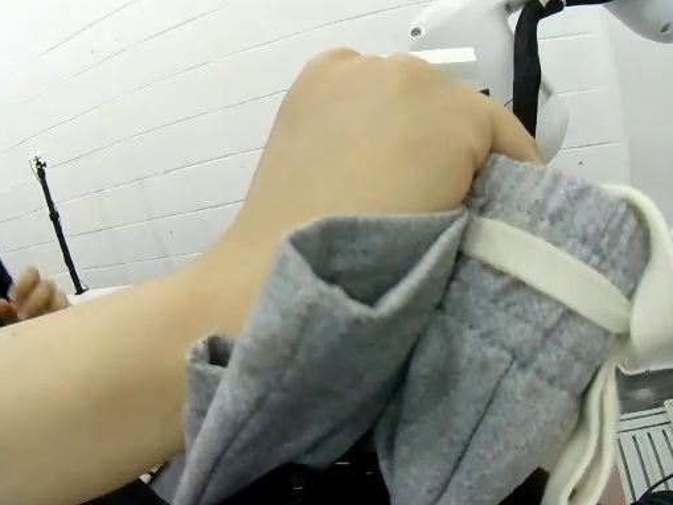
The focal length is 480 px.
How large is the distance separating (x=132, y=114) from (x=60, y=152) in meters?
0.471

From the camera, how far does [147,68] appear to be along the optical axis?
1.734 metres

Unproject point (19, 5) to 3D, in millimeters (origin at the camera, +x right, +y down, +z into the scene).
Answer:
(-1514, -1198, 1718)

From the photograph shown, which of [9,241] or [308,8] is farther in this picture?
[9,241]

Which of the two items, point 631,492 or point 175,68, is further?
point 175,68

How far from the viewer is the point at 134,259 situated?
2.021 metres

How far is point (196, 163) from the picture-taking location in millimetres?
1807

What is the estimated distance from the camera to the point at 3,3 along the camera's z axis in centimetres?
172.5

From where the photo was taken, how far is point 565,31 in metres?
1.384

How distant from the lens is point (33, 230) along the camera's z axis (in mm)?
2136

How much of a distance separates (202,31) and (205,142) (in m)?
0.440

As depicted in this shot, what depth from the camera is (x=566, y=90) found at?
1453 mm

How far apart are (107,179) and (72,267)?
53.8 cm

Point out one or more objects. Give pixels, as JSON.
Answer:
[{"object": "drawstring", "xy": [641, 317]}, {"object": "grey fabric", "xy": [495, 373]}]

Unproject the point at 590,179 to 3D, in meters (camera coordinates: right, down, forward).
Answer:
(0.904, -0.263, 1.527)

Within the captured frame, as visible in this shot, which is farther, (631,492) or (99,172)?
(99,172)

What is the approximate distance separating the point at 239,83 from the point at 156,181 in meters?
0.541

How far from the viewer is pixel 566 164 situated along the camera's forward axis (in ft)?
5.053
